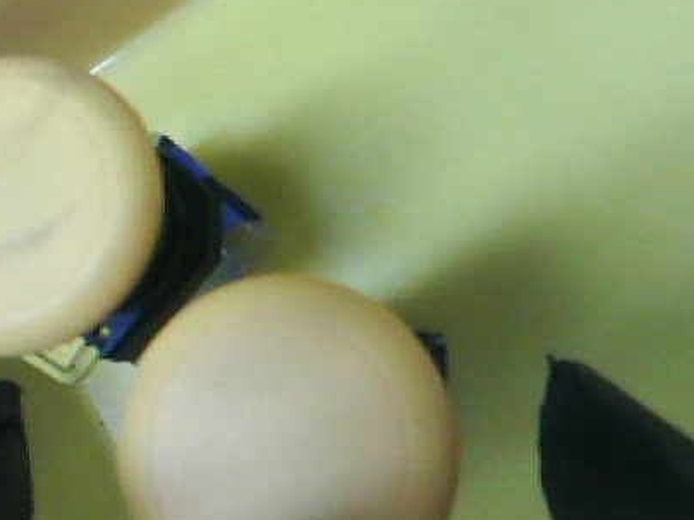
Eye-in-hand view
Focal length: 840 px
1. Which lies at a shorter distance from the camera: the yellow tray at (593, 72) or pixel (275, 340)?
pixel (275, 340)
2. Which lies at a shorter distance from the camera: pixel (620, 287) or pixel (86, 242)?
pixel (86, 242)
3. Which lies at a shorter distance from the camera: pixel (165, 45) or pixel (98, 184)?
pixel (98, 184)
4. Which lies at a shorter distance from the camera: pixel (19, 254) or pixel (674, 302)?
pixel (19, 254)
